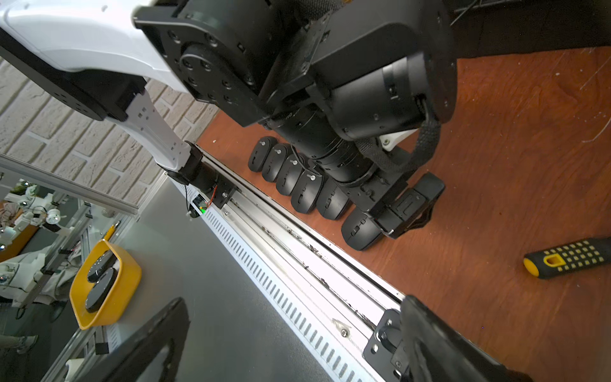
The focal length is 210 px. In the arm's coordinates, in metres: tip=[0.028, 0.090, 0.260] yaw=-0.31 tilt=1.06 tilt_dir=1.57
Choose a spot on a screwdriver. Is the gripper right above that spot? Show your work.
Screwdriver: pixel (550, 261)
Spot straight below the gripper: (385, 317)
Error right in the picture ≈ 0.176 m
Error up in the picture ≈ 0.048 m
Picture right, in the arm's axes = (cos(yaw), sin(yaw)) = (cos(-0.31), sin(-0.31)) = (0.952, -0.305)
Picture up, in the arm's axes = (-sin(yaw), cos(yaw)) = (0.305, 0.952)
Move = error right × picture right + error up × picture up = 0.176 × (0.952, -0.305) + 0.048 × (0.305, 0.952) = (0.182, -0.008) m
New position = tip + move = (0.028, 0.090) + (0.182, -0.008) = (0.210, 0.082) m
Distance to move = √(0.182² + (-0.008)²) = 0.182 m
Lined up (within 0.02 m)? 0.182 ≥ 0.02, so no
